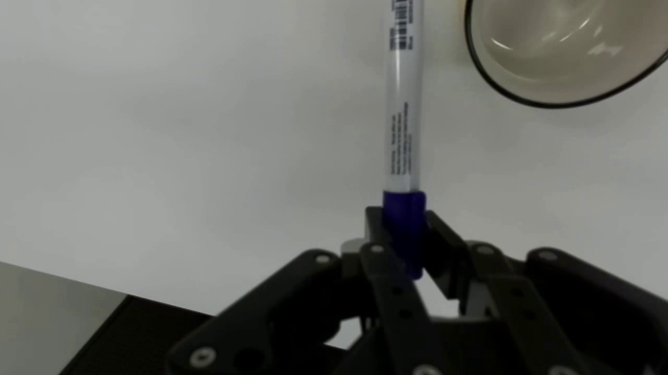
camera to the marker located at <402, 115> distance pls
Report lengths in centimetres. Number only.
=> 15.1
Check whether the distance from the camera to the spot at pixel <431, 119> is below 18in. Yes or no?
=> yes
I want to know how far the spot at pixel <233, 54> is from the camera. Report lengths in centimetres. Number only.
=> 29.4
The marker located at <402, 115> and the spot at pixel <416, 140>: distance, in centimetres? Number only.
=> 1.2
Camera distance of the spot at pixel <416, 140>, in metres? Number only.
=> 0.154
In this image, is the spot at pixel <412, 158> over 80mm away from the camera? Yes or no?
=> yes
